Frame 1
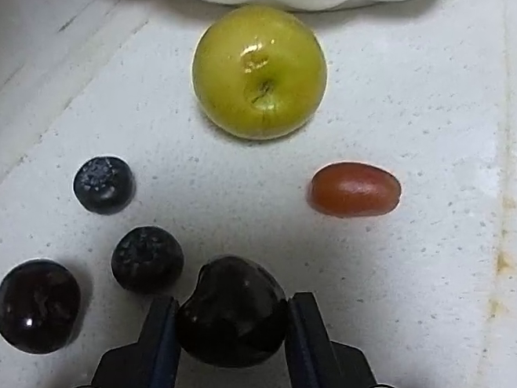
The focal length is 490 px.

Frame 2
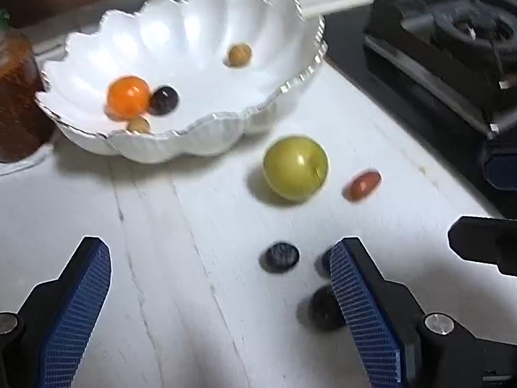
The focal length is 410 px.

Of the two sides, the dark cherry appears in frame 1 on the left.
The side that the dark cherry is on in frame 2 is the left.
